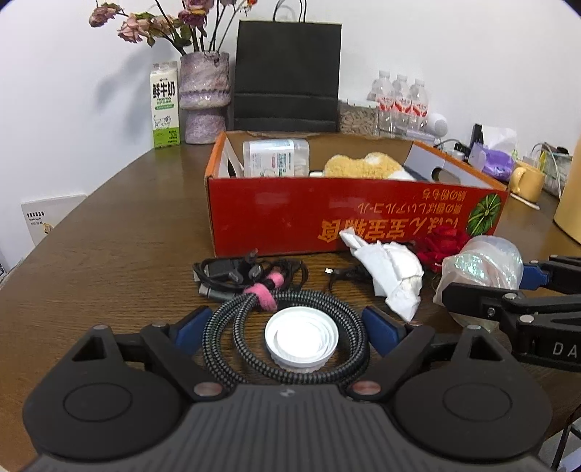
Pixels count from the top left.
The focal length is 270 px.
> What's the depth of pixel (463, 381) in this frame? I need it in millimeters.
I'd estimate 54 millimeters.
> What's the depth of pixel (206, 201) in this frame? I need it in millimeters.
I'd estimate 336 millimeters.
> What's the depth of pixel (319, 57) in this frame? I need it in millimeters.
I'd estimate 543 millimeters.
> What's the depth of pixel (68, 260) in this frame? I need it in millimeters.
I'd estimate 215 millimeters.
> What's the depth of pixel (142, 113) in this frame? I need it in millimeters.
I'd estimate 665 millimeters.
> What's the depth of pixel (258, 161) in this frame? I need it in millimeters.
I'd estimate 330 millimeters.
